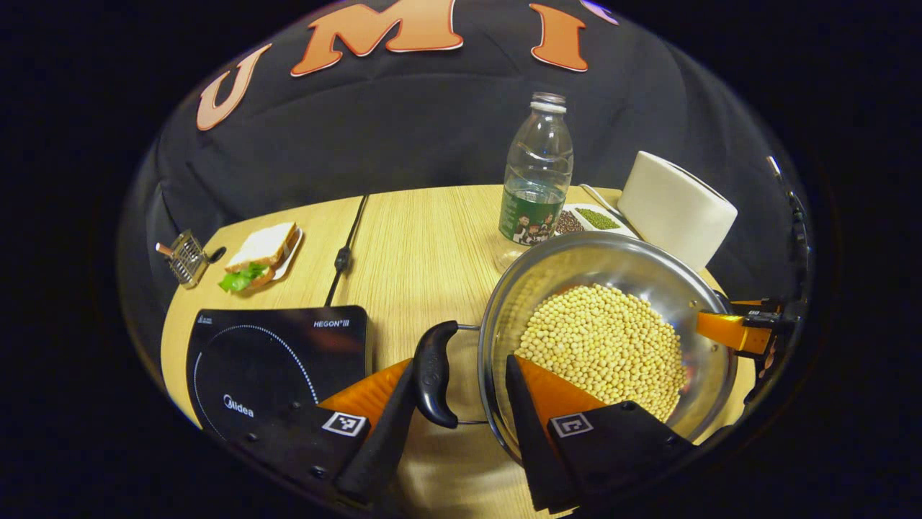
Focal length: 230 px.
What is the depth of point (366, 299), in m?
0.241
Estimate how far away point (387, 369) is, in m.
0.125
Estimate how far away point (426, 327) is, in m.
0.213
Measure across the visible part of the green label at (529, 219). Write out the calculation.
Actual size ≈ 6.0 cm
Edge pixels: (500, 213), (555, 225)
Size in pixels = √((555 − 500)² + (225 − 213)²) = 56 px
